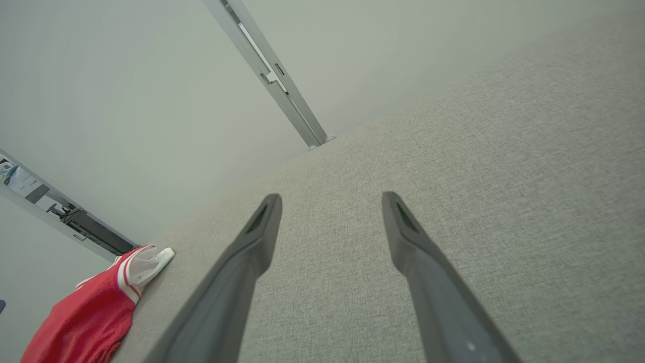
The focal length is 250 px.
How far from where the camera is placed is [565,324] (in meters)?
0.131

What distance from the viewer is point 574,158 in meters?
0.189

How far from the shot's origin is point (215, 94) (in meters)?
0.738

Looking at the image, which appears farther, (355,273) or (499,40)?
(499,40)

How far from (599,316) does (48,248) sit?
1203 mm

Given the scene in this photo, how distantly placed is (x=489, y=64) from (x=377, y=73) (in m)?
0.350

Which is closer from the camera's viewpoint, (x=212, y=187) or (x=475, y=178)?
(x=475, y=178)

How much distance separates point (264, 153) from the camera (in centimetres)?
85.3

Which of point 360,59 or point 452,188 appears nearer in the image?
point 452,188

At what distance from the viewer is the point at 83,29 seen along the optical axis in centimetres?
64.0

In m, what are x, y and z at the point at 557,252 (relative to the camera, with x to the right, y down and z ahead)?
(0.150, 0.046, 0.154)

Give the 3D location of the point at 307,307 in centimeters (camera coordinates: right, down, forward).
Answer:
(-1.3, 11.4, 22.2)

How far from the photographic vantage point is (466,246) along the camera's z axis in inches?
7.35

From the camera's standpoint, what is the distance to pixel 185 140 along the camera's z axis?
0.834 meters

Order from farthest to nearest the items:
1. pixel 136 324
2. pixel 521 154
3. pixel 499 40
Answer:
pixel 499 40
pixel 136 324
pixel 521 154

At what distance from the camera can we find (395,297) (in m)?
0.189

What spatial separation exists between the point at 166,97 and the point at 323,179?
2.176 ft

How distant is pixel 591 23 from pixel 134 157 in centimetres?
118.3

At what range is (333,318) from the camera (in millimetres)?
203

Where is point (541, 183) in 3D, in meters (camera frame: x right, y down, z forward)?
(0.170, 0.002, 0.190)

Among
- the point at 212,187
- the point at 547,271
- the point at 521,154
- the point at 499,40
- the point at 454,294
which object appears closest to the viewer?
the point at 454,294

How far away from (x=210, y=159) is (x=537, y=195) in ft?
2.915

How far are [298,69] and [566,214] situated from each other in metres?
0.660
